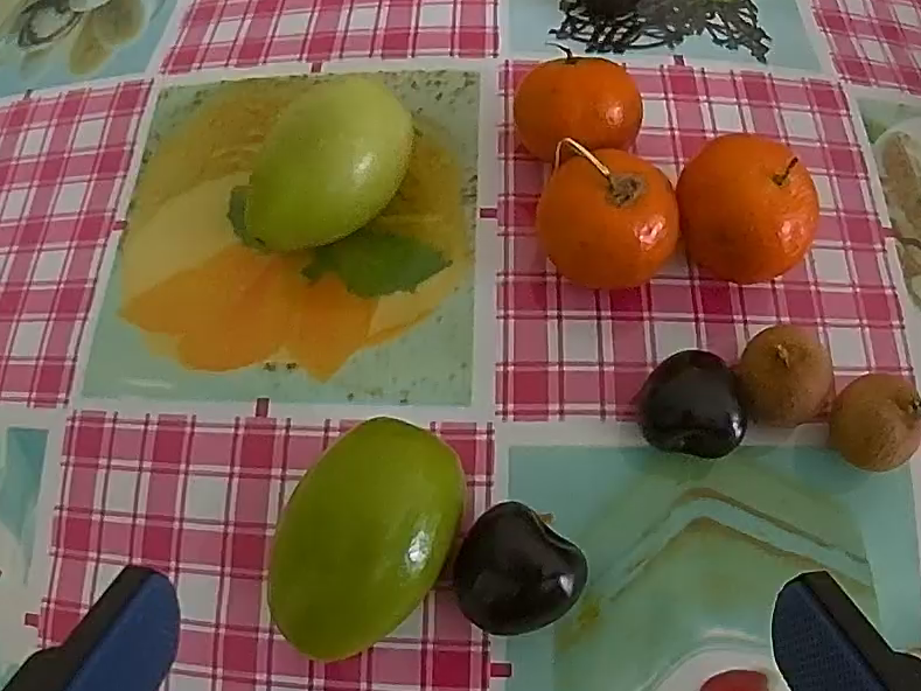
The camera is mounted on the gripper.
> Could a parallel gripper set to 0.06 m close around the dark plum @ (518,570)?
[1] No
[2] Yes
2
